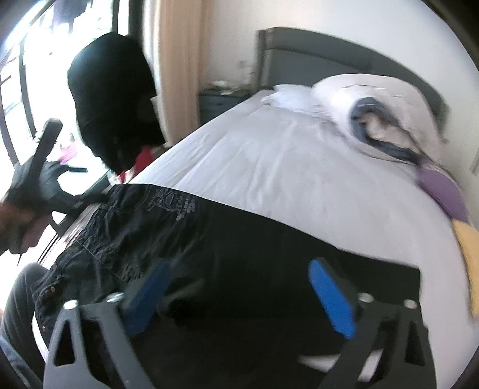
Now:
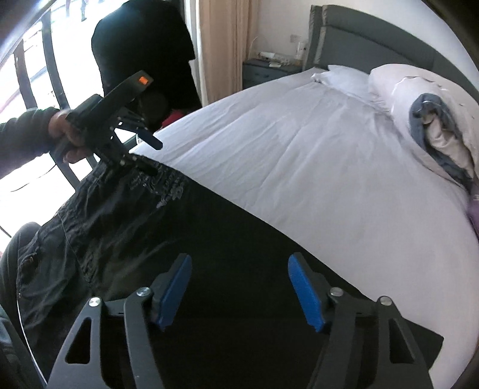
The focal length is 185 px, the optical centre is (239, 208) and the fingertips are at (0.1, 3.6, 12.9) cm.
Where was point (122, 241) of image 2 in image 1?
[157, 248]
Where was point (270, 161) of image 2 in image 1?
[247, 177]
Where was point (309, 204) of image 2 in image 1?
[284, 200]
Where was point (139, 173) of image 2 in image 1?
[152, 198]
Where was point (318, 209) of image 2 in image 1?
[290, 202]
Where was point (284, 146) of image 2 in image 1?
[254, 164]
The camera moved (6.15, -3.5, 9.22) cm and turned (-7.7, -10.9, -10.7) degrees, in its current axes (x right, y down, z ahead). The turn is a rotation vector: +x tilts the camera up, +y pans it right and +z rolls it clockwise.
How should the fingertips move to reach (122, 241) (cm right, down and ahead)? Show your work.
Match in image 1: (157, 248)
Lens distortion: too large to triangulate
Depth by eye: about 19.2 cm
Right of the camera: about -14.4 cm
Down from the camera: about 4.0 cm
From the fingertips = (right, down, depth) - fingertips = (-14.4, 4.0, 19.2) - (0.1, 3.6, 12.9) = (-14.5, 0.4, 6.3) cm
Between the fingers? no
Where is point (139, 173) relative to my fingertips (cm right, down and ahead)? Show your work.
Match in image 1: (152, 198)
Lens distortion: too large to triangulate
Depth by eye: about 25.8 cm
Right of the camera: about -16.0 cm
Down from the camera: about -5.6 cm
From the fingertips = (right, down, depth) - fingertips = (-16.0, -5.6, 25.8) - (0.1, 3.6, 12.9) = (-16.1, -9.2, 12.9) cm
Between the fingers? no
